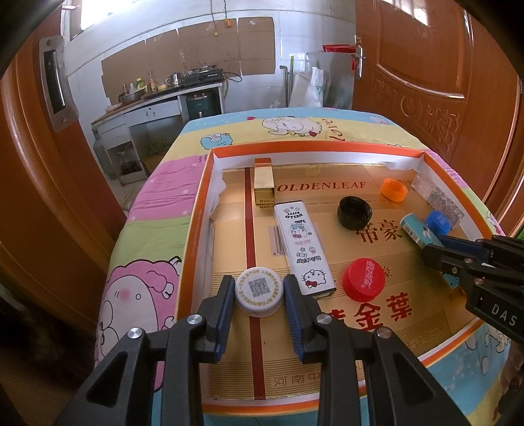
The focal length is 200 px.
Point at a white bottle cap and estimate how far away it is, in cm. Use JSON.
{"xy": [259, 297], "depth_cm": 10.9}
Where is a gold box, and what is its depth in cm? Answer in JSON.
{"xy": [264, 179], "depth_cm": 17.9}
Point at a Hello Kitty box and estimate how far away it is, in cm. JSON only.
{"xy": [305, 249], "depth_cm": 13.2}
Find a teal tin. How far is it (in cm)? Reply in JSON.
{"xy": [414, 229], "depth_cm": 13.7}
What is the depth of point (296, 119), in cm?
35.8
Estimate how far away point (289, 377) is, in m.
0.09
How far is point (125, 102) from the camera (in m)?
1.18
